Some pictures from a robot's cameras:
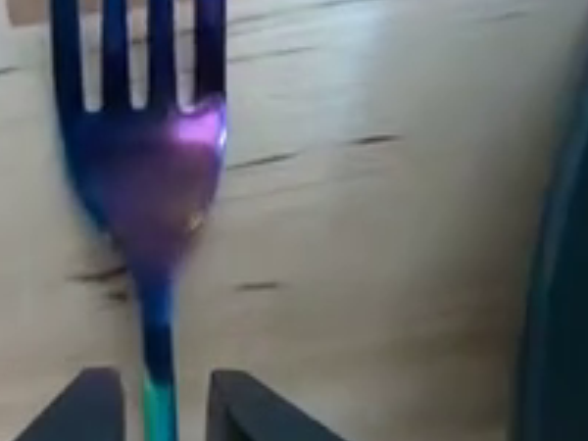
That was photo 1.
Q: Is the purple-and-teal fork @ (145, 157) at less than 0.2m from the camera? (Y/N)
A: Y
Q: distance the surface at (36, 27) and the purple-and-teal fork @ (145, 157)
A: About 0.025m, straight-line.
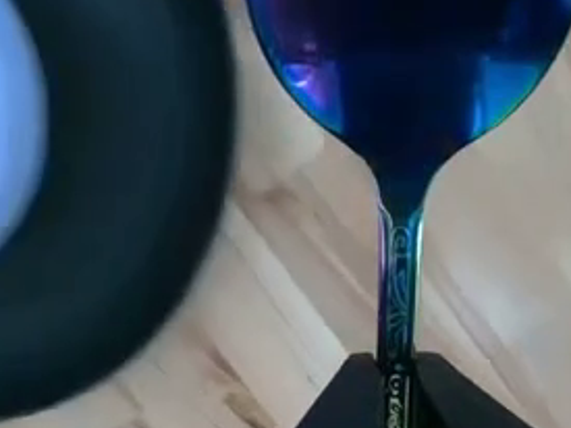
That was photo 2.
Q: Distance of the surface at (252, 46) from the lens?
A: It's roughly 0.263m from the lens.
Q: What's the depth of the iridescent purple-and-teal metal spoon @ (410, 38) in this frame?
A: Estimated at 0.093m.
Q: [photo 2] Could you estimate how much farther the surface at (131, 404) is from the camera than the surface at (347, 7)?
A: It's 0.199m deeper.
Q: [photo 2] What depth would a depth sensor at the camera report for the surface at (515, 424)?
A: 0.075m.
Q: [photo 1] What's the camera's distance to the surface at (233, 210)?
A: Approximately 0.145m.
